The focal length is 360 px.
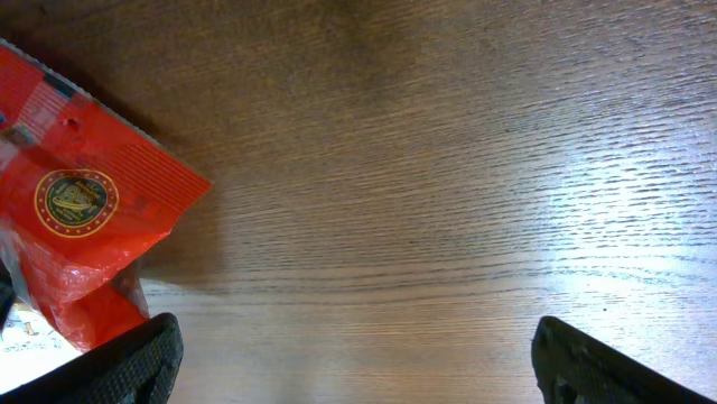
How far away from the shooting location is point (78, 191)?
0.489 ft

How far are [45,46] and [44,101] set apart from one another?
24 mm

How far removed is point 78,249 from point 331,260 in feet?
0.366

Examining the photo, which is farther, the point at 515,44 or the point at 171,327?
the point at 515,44

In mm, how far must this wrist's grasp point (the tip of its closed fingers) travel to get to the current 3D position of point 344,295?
111

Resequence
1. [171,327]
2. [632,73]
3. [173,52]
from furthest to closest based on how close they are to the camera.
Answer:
[173,52] → [632,73] → [171,327]

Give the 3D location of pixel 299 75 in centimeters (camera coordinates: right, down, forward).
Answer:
(-2.1, -4.8, 14.0)

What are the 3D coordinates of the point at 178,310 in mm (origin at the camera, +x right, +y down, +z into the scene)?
(-118, 73, 242)

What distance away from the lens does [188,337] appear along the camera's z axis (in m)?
0.258

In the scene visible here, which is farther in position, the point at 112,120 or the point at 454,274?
the point at 454,274

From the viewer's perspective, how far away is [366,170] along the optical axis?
15.7cm

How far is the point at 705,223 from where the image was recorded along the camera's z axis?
144 millimetres

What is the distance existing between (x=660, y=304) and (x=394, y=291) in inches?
4.92

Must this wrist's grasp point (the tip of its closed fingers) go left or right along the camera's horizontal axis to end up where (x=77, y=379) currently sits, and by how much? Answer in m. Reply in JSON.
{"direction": "left", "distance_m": 0.047}

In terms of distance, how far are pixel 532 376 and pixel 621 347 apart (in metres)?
0.051

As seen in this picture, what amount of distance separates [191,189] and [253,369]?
17.1cm

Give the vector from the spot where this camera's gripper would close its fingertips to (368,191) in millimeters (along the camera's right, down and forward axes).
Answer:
(6, -39, 68)

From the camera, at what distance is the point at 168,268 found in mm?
219

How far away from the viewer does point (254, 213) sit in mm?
183

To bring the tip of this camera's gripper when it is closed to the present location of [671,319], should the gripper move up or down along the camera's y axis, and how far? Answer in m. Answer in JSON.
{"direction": "down", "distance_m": 0.022}

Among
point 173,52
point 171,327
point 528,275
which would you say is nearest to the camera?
point 171,327

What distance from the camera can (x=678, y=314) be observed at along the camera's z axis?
171 millimetres

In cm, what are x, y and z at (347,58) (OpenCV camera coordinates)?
(-0.3, -5.2, 13.3)

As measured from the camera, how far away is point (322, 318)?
0.719ft

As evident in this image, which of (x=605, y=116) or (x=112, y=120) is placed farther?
(x=112, y=120)

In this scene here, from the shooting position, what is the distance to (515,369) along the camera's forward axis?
21.4 centimetres

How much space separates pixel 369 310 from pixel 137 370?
5.69 inches
